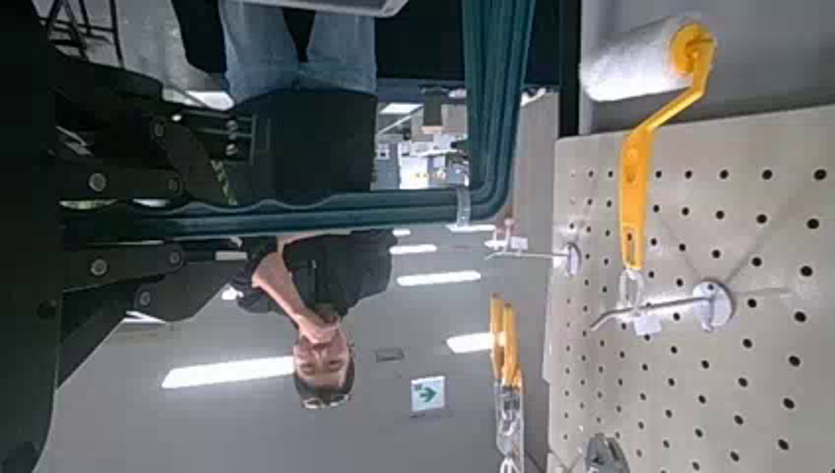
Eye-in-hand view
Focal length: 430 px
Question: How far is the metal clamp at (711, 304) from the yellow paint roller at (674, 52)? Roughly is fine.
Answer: Around 19cm, point to point.

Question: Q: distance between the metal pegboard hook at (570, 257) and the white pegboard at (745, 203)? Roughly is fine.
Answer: Roughly 20cm.

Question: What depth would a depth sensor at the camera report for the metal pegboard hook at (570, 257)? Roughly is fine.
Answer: I'd estimate 48cm.

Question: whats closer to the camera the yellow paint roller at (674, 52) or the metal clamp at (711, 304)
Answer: Closer: the yellow paint roller

